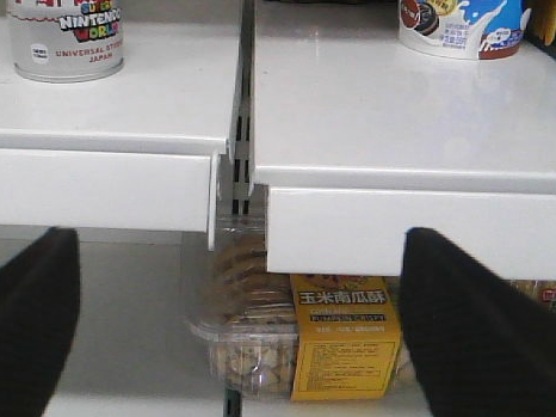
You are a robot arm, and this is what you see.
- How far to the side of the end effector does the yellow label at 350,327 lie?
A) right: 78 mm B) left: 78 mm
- A)
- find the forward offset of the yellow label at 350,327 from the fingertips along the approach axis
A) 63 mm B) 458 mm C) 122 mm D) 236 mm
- D)
